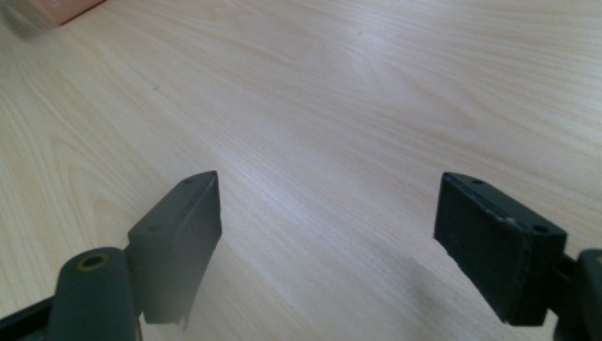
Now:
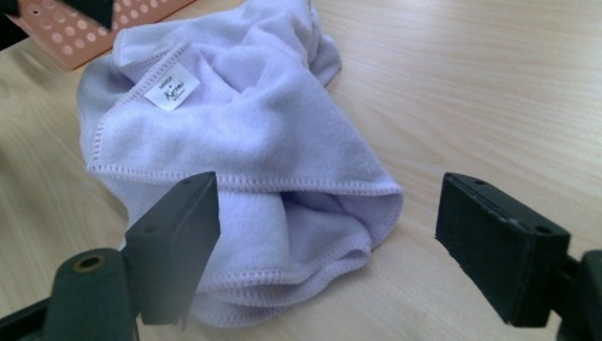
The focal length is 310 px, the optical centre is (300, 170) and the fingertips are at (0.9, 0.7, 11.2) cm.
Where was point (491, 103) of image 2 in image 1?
[533, 59]
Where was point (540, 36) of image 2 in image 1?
out of view
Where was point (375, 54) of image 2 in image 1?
[395, 6]
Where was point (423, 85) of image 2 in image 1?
[452, 41]
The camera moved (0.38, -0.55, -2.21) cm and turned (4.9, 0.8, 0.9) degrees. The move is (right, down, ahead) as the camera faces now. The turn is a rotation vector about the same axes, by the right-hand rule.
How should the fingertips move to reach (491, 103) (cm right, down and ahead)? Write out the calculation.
Match in image 1: (533, 59)
Lens distortion: small
Corrected for the turn = (533, 59) rotated by (-4.9, -0.8, -0.9) degrees = (519, 86)
Disparity in x = 519 − 491 = 28 px
Pixels from centre = 519 − 300 = 219 px
Depth = (focal length × move right − pixels from centre × move ahead) / disparity = (310 × 0.38 − 219 × (-2.21)) / 28 = (117.8 − (-483.99)) / 28 = 601.79 / 28 = 21.5 cm
Right of the camera ≈ 13.4 cm
Down from the camera ≈ -4.7 cm
Offset = (right, down, depth) − fingertips = (13.4, -4.7, 21.5) − (0.9, 0.7, 11.2) = (12.5, -5.4, 10.3) cm
Is that point where the fingertips would close? no
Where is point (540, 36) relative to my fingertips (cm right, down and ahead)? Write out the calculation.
Match in image 1: out of view, so can't triangulate
Depth ≈ 25.0 cm
Right of the camera ≈ 19.6 cm
Down from the camera ≈ -10.9 cm
Offset = (right, down, depth) − fingertips = (19.6, -10.9, 25.0) − (0.9, 0.7, 11.2) = (18.7, -11.6, 13.8) cm
Is that point where the fingertips would close? no
